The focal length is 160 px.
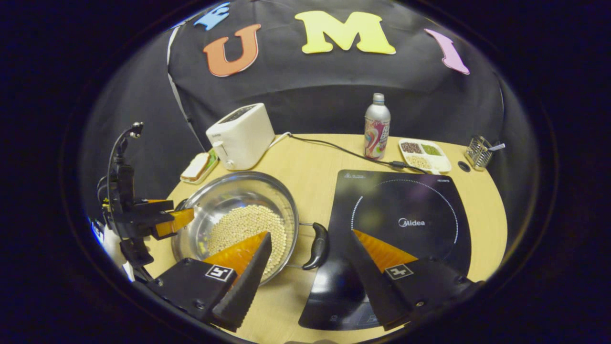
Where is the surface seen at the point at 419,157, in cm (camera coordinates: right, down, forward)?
(33.2, -6.1, 36.4)

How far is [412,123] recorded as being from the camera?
50.7cm

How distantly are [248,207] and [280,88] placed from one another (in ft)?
1.798

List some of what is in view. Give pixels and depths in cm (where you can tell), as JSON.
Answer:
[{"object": "toaster", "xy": [241, 136], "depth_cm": 38.3}, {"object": "bottle", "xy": [376, 126], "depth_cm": 33.8}, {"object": "beans", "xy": [243, 227], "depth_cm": 28.0}, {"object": "wire rack", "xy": [477, 153]}, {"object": "plate", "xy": [194, 182], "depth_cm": 42.6}]

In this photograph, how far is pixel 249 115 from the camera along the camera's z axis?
1.340ft

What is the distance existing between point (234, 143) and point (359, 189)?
344 mm

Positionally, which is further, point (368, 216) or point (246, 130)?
point (246, 130)

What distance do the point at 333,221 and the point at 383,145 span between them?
274mm

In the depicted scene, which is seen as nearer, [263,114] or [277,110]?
[263,114]

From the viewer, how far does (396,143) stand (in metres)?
0.448

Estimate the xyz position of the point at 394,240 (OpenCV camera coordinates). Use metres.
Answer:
(0.133, 0.112, 0.189)

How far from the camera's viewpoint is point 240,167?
0.453 m

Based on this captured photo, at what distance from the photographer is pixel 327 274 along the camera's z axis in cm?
17.7

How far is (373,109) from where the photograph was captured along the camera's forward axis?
12.59 inches

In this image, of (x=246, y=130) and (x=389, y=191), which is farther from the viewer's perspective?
(x=246, y=130)

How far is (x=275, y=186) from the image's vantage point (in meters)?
0.277

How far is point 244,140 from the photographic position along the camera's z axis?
0.397m

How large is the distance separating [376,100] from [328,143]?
0.236m
